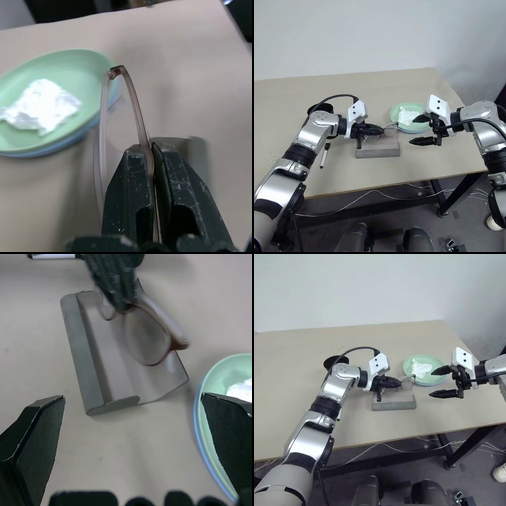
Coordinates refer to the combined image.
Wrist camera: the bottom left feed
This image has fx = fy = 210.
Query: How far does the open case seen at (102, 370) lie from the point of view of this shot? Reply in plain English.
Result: It's about 0.242m away.
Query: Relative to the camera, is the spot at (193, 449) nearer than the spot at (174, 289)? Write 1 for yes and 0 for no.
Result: 1
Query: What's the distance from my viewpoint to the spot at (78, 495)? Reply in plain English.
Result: It's about 0.050m away.
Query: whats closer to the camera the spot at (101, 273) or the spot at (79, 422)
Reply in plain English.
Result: The spot at (101, 273) is in front.
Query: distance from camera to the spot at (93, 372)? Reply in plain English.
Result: Roughly 0.224m from the viewpoint.
